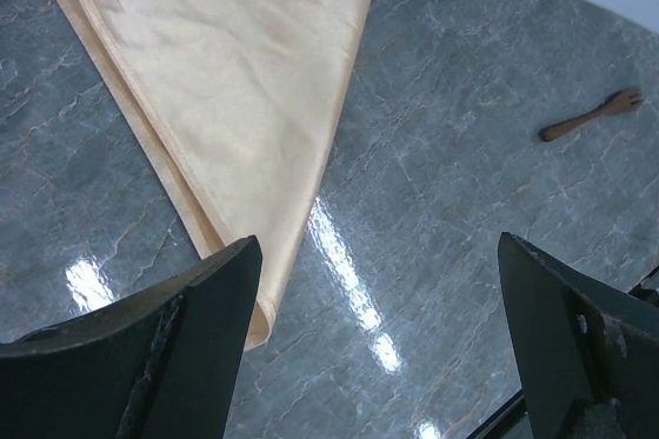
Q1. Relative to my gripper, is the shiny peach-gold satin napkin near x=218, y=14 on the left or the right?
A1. I'm going with left.

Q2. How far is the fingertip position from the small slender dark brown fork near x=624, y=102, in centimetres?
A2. The small slender dark brown fork near x=624, y=102 is 44.6 cm away.

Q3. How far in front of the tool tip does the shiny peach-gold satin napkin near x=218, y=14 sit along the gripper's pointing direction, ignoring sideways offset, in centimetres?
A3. Roughly 21.3 cm.

